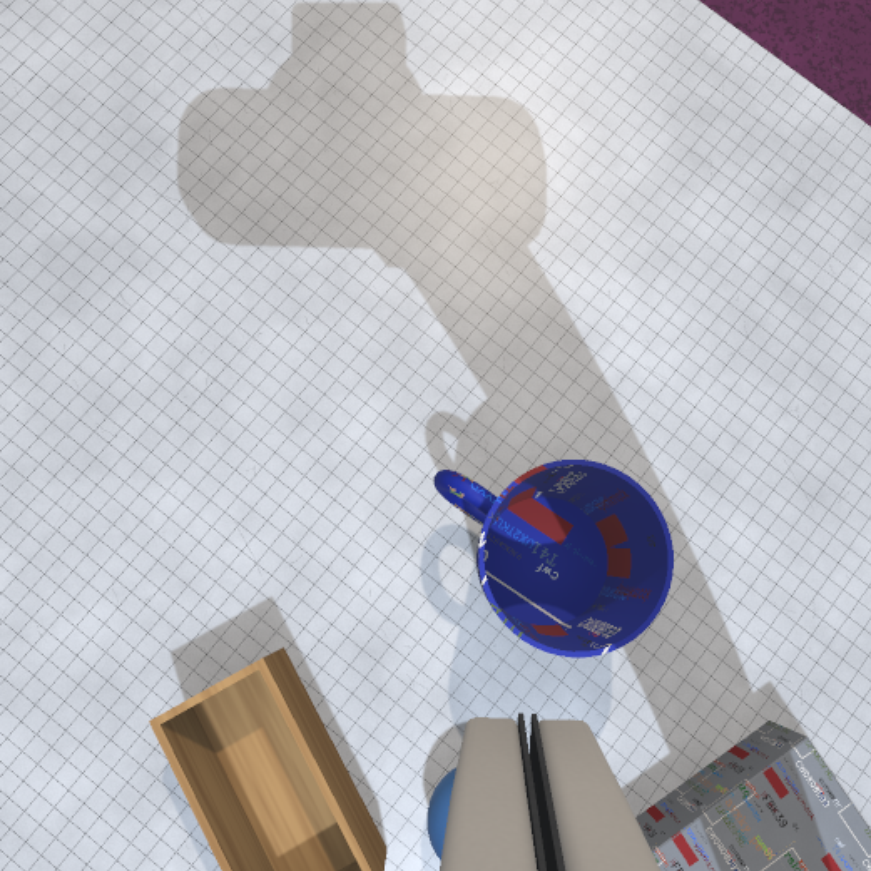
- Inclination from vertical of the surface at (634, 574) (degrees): 3
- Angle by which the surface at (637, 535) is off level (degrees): 87
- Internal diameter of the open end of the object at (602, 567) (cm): 8.2
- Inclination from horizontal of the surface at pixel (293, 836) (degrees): 0
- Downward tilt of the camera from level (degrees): 80
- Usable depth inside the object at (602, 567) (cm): 10.0
